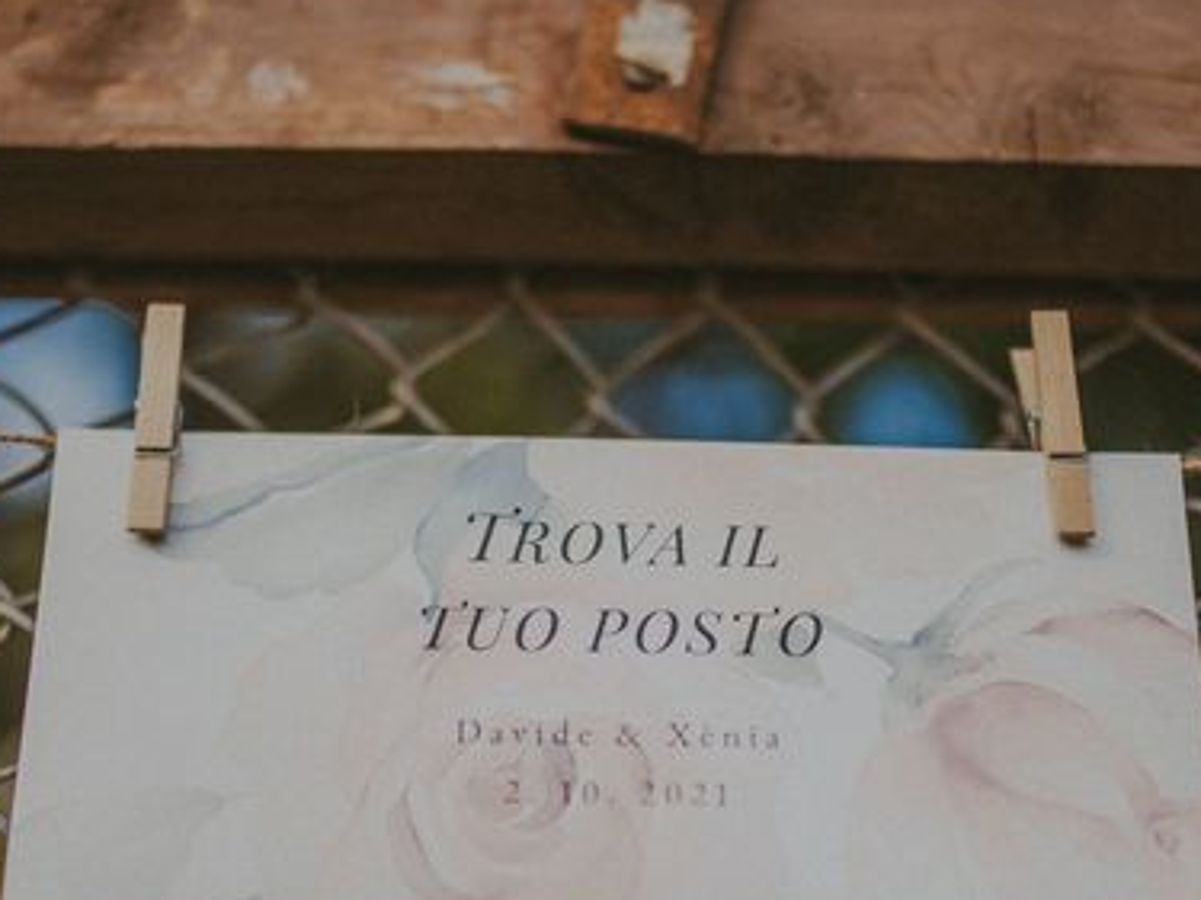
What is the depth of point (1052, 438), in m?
0.353
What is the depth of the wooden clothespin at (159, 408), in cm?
34.5
